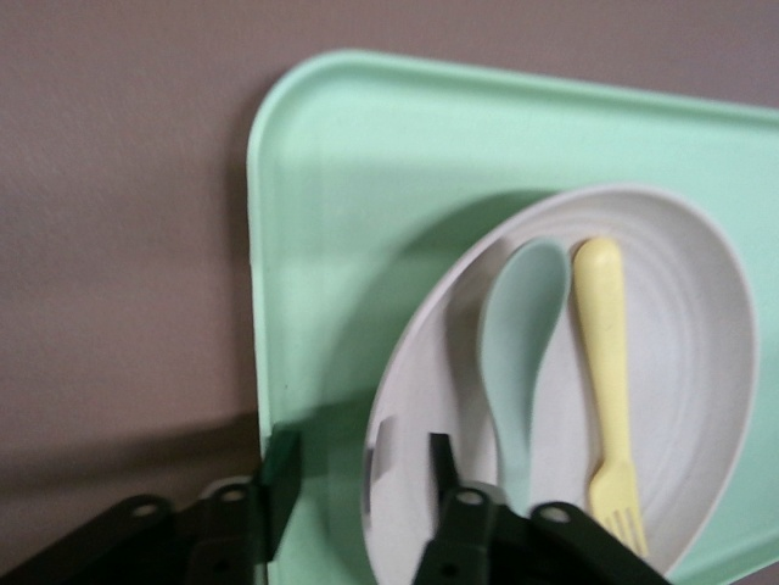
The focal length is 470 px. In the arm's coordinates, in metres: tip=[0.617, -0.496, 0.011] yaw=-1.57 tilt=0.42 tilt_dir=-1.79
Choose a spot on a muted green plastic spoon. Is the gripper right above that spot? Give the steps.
Muted green plastic spoon: pixel (528, 293)
Going straight down, the gripper lands at: (363, 476)
Gap right in the picture ≈ 0.058 m
Gap up in the picture ≈ 0.062 m
Picture right, in the arm's axes = (cos(yaw), sin(yaw)) = (cos(-1.57), sin(-1.57)) = (0.001, -1.000)
Picture up, in the arm's axes = (-sin(yaw), cos(yaw)) = (1.000, 0.001)
Move = gap right × picture right + gap up × picture up = 0.058 × (0.001, -1.000) + 0.062 × (1.000, 0.001) = (0.062, -0.058) m
New position = tip + move = (0.617, -0.496) + (0.062, -0.058) = (0.679, -0.554) m
Distance to move = √(0.062² + (-0.058)²) = 0.085 m
Lined up (within 0.02 m)? 0.085 ≥ 0.02, so no
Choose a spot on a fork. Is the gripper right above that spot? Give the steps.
Fork: pixel (599, 285)
Going straight down, the gripper lands at: (363, 476)
Gap right in the picture ≈ 0.101 m
Gap up in the picture ≈ 0.061 m
Picture right, in the arm's axes = (cos(yaw), sin(yaw)) = (cos(-1.57), sin(-1.57)) = (0.001, -1.000)
Picture up, in the arm's axes = (-sin(yaw), cos(yaw)) = (1.000, 0.001)
Move = gap right × picture right + gap up × picture up = 0.101 × (0.001, -1.000) + 0.061 × (1.000, 0.001) = (0.061, -0.101) m
New position = tip + move = (0.617, -0.496) + (0.061, -0.101) = (0.678, -0.597) m
Distance to move = √(0.061² + (-0.101)²) = 0.118 m
Lined up (within 0.02 m)? 0.118 ≥ 0.02, so no
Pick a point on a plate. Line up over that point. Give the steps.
Plate: pixel (688, 301)
Going straight down, the gripper lands at: (363, 476)
Gap right in the picture ≈ 0.165 m
Gap up in the picture ≈ 0.048 m
Picture right, in the arm's axes = (cos(yaw), sin(yaw)) = (cos(-1.57), sin(-1.57)) = (0.001, -1.000)
Picture up, in the arm's axes = (-sin(yaw), cos(yaw)) = (1.000, 0.001)
Move = gap right × picture right + gap up × picture up = 0.165 × (0.001, -1.000) + 0.048 × (1.000, 0.001) = (0.048, -0.165) m
New position = tip + move = (0.617, -0.496) + (0.048, -0.165) = (0.665, -0.661) m
Distance to move = √(0.048² + (-0.165)²) = 0.172 m
Lined up to begin with (within 0.02 m)? 0.172 ≥ 0.02, so no
